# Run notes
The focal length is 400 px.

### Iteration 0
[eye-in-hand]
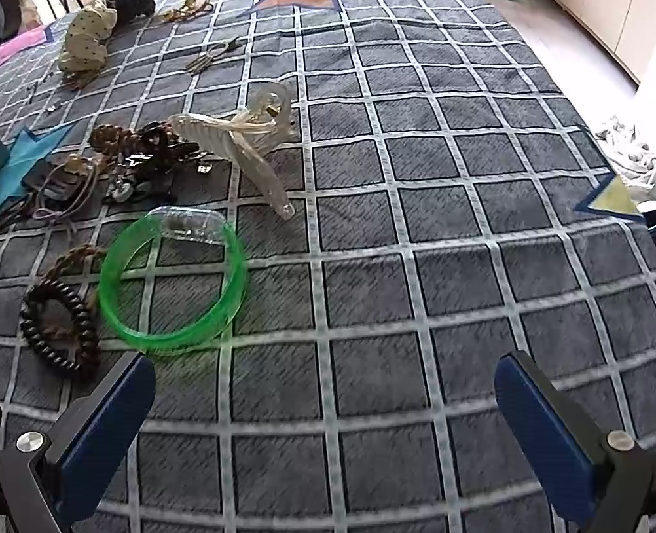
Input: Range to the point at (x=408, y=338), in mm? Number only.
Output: 168
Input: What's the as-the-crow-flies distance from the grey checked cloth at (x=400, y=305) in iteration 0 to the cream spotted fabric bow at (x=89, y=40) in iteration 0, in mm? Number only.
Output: 388
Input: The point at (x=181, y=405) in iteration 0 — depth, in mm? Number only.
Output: 158

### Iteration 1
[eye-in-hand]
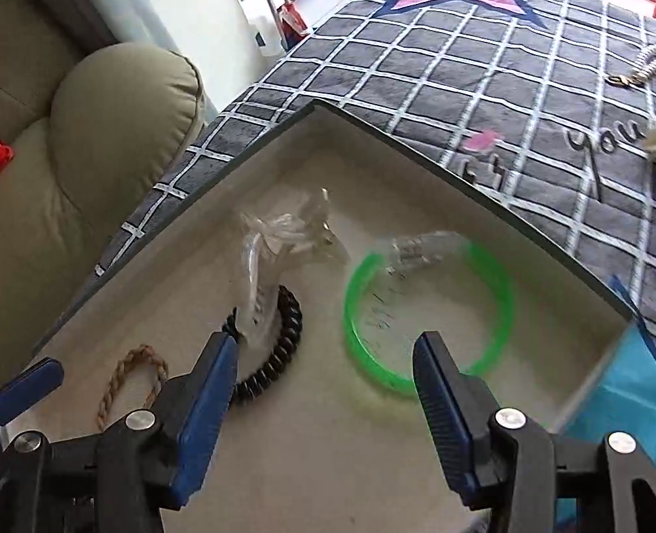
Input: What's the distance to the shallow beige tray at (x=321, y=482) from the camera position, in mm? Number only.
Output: 161
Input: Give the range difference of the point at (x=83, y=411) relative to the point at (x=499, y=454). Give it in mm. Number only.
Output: 128
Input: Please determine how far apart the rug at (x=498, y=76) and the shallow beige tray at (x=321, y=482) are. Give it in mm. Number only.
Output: 283
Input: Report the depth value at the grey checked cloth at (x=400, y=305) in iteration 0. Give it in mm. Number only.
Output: 176

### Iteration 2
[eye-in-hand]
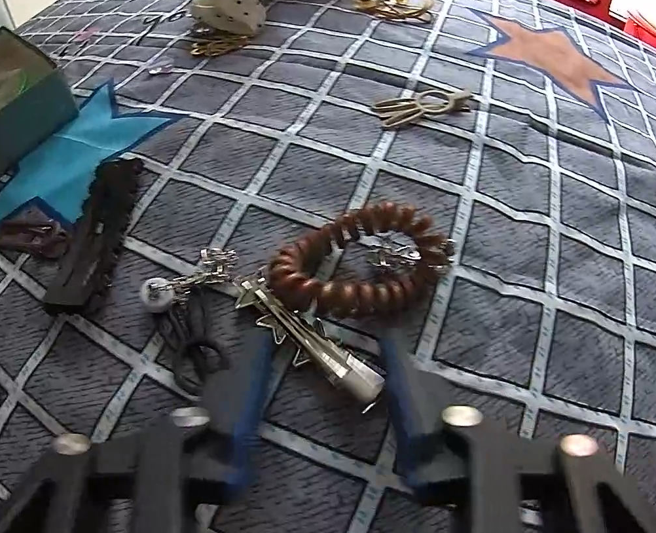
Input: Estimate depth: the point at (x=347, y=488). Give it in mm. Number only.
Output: 108
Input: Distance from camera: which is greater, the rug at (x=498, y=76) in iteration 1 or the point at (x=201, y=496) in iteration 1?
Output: rug at (x=498, y=76) in iteration 1
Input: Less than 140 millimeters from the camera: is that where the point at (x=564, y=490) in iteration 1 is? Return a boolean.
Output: True

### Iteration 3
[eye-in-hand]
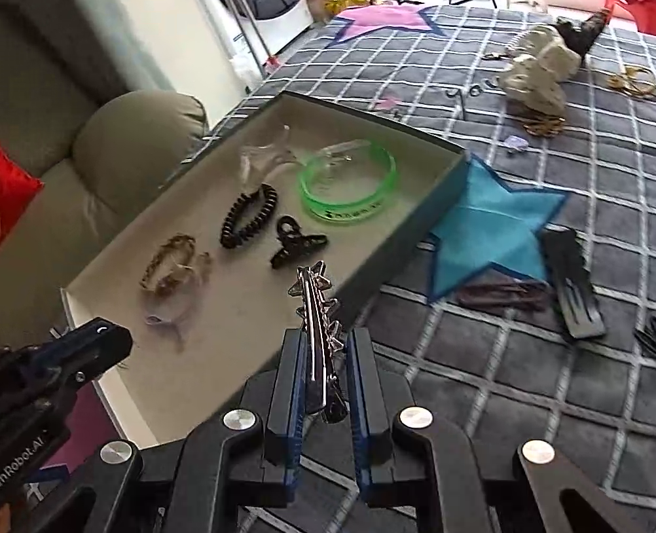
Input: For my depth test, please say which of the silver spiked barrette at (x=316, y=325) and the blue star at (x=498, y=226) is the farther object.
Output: blue star
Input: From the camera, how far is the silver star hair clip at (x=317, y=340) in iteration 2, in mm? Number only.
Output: 125
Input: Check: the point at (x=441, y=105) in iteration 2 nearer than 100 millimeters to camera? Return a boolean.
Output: False

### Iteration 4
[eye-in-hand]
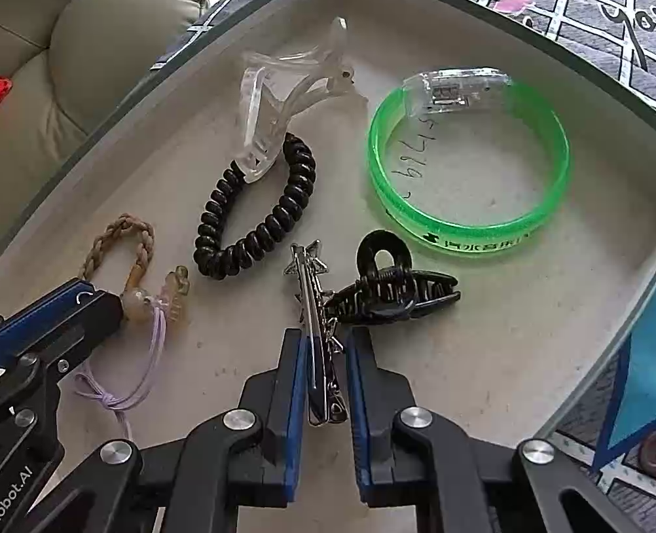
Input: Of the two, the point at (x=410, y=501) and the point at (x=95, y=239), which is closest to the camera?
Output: point at (x=410, y=501)
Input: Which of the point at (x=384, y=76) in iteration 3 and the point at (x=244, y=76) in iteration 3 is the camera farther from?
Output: point at (x=244, y=76) in iteration 3
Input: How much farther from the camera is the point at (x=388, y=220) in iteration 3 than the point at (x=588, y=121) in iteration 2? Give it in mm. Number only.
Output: 84
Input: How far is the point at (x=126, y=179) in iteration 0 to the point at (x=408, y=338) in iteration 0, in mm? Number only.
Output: 190
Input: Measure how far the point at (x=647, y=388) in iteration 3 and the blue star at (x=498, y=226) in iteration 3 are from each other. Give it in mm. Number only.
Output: 147
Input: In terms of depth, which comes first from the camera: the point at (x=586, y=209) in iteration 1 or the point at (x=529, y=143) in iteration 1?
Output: point at (x=586, y=209) in iteration 1
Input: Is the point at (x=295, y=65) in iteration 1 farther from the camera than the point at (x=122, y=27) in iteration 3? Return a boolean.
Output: False
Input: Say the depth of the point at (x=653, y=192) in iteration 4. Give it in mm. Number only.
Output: 111
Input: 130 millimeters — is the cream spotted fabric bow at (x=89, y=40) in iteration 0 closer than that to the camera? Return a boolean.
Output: False
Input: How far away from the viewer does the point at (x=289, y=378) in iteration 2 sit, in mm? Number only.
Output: 125
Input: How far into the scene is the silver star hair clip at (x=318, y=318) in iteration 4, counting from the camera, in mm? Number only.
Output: 131
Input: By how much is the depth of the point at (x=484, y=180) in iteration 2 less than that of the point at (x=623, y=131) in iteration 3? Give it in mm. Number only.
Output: 97
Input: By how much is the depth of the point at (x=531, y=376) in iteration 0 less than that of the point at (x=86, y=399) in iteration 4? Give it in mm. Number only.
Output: 64
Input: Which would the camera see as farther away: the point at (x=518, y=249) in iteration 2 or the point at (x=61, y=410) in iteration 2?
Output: point at (x=518, y=249) in iteration 2
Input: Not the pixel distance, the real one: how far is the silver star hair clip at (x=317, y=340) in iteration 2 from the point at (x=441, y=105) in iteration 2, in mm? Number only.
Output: 146
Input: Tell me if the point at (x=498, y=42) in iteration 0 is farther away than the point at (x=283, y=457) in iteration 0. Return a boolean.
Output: True
